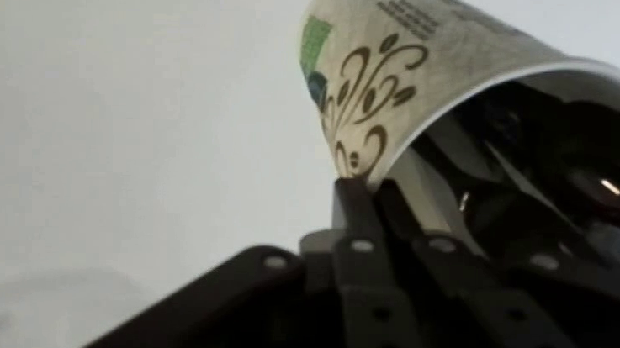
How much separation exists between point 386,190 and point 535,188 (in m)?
0.04

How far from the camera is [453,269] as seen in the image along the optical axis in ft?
0.40

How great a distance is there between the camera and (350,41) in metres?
0.20

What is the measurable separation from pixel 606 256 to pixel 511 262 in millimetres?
43

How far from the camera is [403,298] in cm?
10.4

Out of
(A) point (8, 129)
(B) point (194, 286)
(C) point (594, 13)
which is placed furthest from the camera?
(C) point (594, 13)

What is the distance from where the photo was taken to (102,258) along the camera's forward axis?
366 millimetres

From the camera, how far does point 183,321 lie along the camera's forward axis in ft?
0.33

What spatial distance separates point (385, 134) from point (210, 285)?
0.230ft

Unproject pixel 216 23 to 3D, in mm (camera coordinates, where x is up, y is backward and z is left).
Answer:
(79, -318, 49)

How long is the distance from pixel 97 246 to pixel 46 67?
11.7 centimetres

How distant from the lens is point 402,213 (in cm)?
14.9

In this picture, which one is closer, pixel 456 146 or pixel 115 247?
pixel 456 146

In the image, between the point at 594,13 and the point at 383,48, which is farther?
the point at 594,13

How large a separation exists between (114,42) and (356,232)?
21.3cm

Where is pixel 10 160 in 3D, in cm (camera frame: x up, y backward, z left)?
(0.7, -31.3, 15.8)

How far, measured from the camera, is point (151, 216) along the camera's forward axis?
36.4 cm

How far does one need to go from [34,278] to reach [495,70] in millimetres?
303

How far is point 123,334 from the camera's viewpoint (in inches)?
3.83

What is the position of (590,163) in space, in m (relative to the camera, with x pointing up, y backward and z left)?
(0.003, -0.166, -0.071)

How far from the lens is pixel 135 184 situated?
0.35m

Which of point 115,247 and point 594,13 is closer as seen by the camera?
point 115,247

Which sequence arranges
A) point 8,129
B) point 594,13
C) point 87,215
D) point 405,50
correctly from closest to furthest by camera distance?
point 405,50, point 8,129, point 87,215, point 594,13
